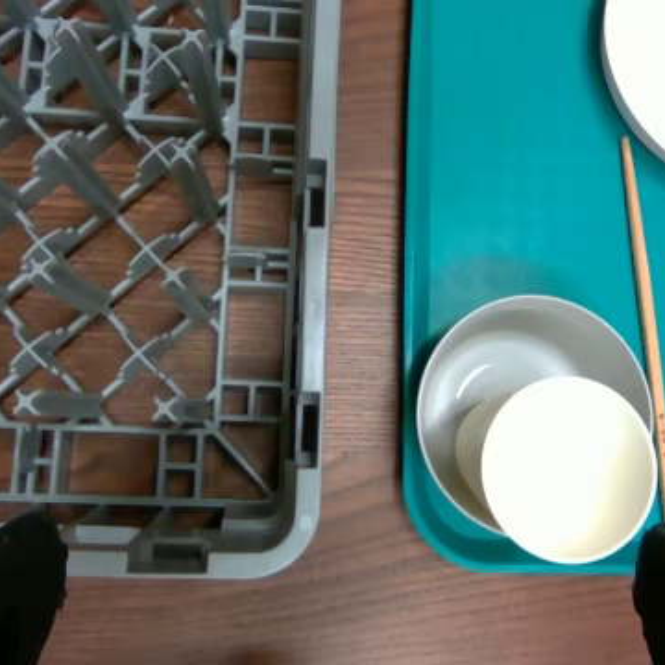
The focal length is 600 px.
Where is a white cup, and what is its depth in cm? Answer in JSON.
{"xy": [555, 449], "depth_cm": 25.0}
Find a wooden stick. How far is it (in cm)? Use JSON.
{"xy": [628, 150], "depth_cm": 36.4}
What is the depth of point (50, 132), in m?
0.331
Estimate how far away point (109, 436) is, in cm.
31.7
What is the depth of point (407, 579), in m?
0.325
